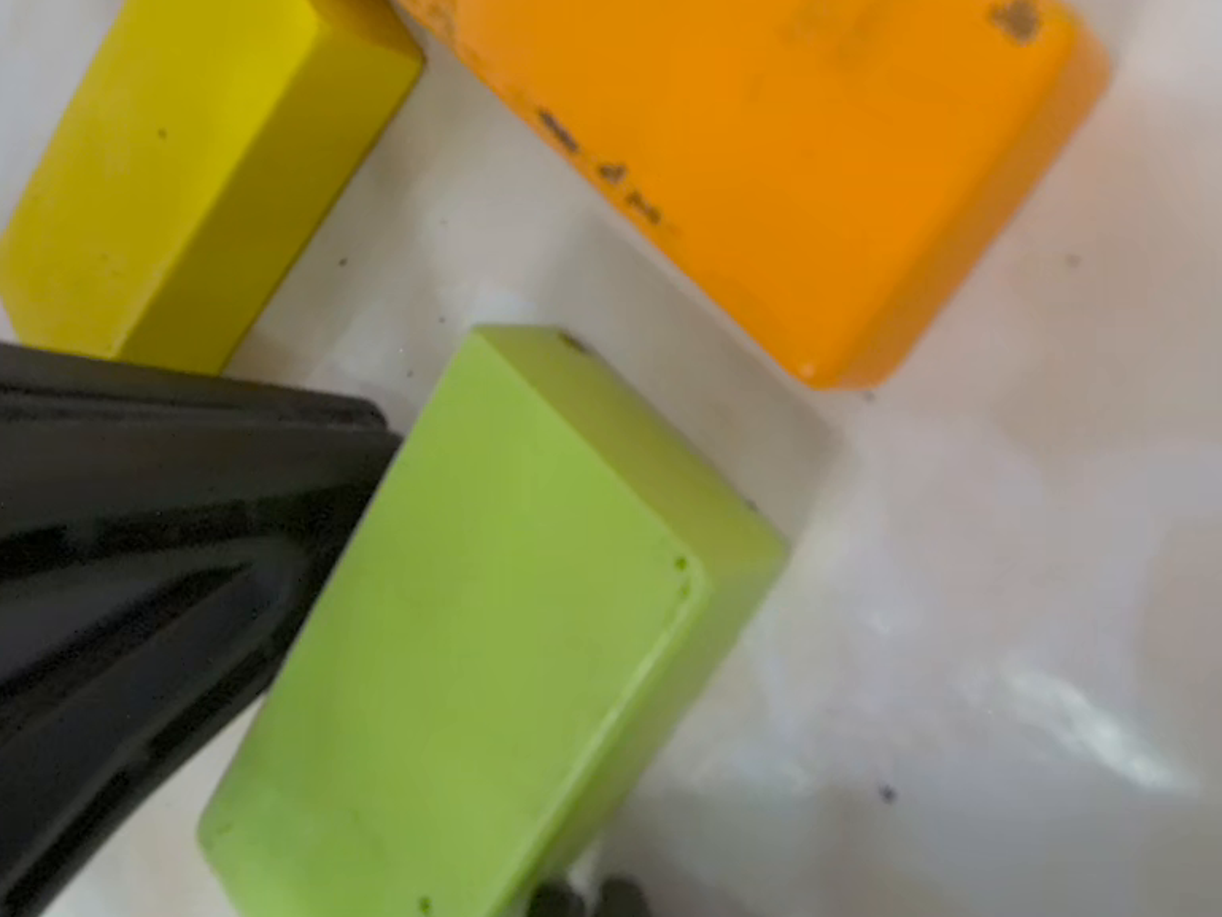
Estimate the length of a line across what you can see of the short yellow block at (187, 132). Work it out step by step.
Actual span ≈ 3.3 cm
Edges: (84, 76), (327, 208)
Span in the image = √((327 − 84)² + (208 − 76)²) = 277 px
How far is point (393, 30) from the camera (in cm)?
11.4
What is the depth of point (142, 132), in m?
0.12
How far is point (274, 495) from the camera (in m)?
0.09
